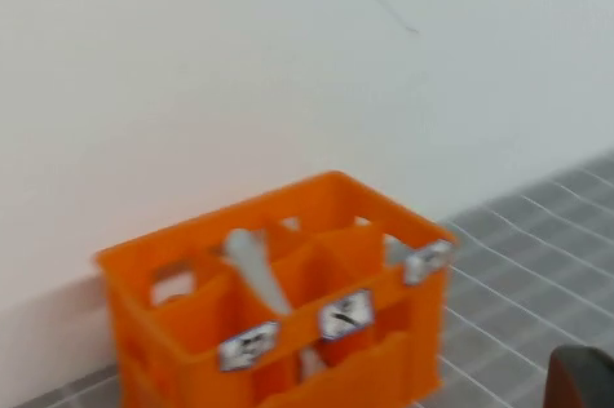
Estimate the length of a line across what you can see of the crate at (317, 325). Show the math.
True size ≈ 23.1 cm
Edge pixels: (123, 393), (445, 281)
Apparent size = sqrt((445 - 123)^2 + (393 - 281)^2) = 341 px
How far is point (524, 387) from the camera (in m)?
0.54
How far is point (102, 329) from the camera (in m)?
0.60
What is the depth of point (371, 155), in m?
0.69
